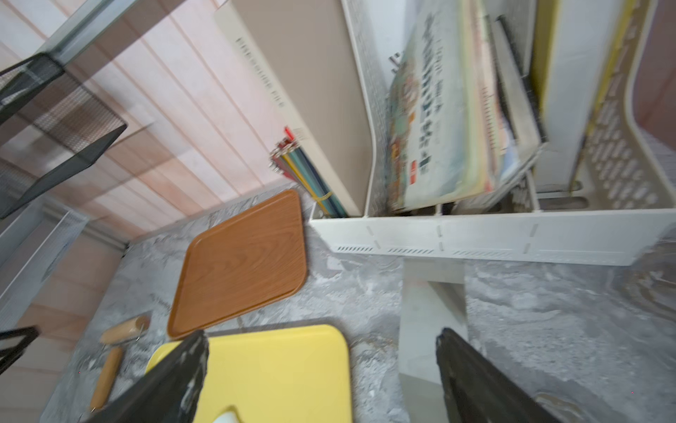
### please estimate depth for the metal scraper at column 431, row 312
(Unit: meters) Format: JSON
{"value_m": 0.292}

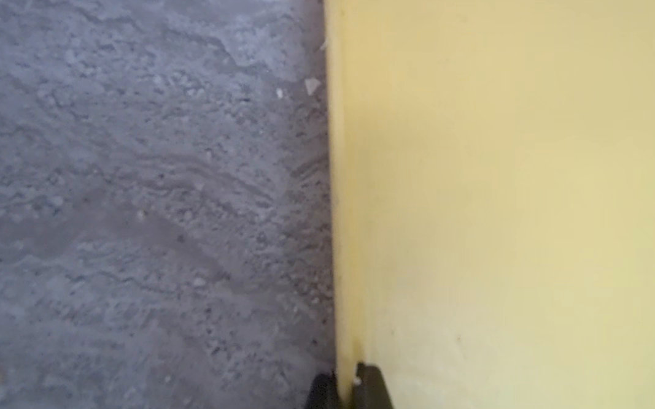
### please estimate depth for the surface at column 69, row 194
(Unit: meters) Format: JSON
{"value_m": 0.091}

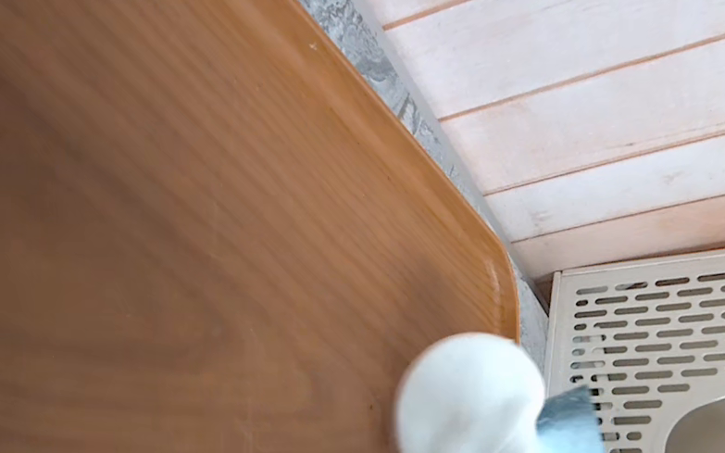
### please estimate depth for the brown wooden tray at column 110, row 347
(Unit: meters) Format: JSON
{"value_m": 0.151}

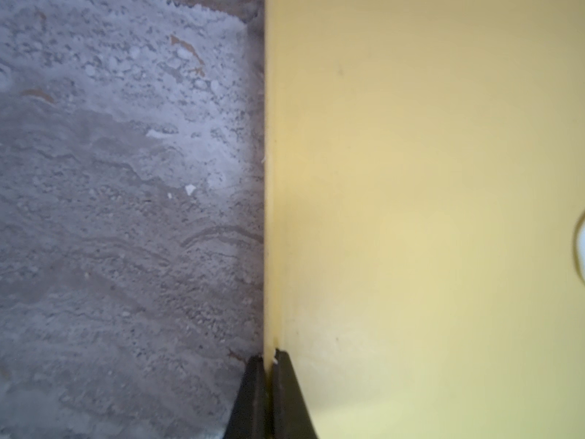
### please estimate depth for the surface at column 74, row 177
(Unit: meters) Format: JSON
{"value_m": 0.078}

